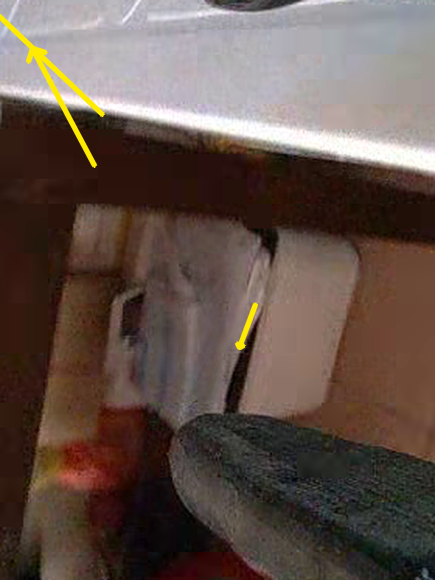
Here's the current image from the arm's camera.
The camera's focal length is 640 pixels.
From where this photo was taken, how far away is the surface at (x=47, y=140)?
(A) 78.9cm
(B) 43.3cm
(B) 43.3cm
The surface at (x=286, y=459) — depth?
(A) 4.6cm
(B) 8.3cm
(B) 8.3cm
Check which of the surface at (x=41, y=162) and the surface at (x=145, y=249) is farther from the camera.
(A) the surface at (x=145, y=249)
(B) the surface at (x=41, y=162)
(A) the surface at (x=145, y=249)
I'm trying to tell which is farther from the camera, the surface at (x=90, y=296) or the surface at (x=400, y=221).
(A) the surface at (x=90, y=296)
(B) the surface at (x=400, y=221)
(A) the surface at (x=90, y=296)
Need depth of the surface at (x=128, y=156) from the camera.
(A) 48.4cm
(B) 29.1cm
(A) 48.4cm
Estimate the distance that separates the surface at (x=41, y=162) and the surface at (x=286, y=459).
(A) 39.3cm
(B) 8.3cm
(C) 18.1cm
(A) 39.3cm
